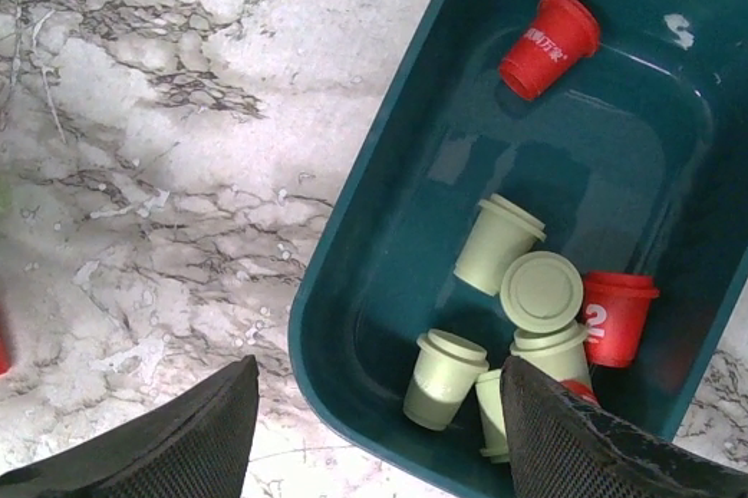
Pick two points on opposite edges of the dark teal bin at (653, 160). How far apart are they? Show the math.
Real size ≈ 16.4 cm
Edges: (371, 131), (737, 296)
Size in pixels = √((737 − 371)² + (296 − 131)²) = 401 px
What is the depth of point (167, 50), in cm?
31.5
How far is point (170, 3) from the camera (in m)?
0.32
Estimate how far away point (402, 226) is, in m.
0.30
